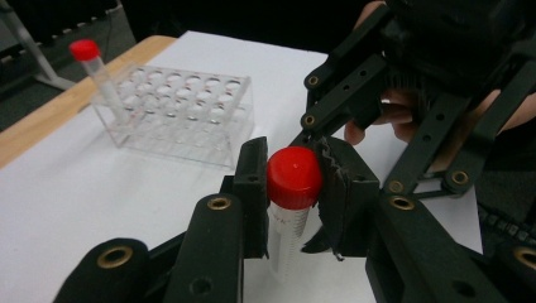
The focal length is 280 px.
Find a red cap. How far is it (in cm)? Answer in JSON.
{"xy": [295, 176], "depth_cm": 8.1}
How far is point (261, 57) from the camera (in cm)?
47.9
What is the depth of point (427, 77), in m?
0.125
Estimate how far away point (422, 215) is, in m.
0.064
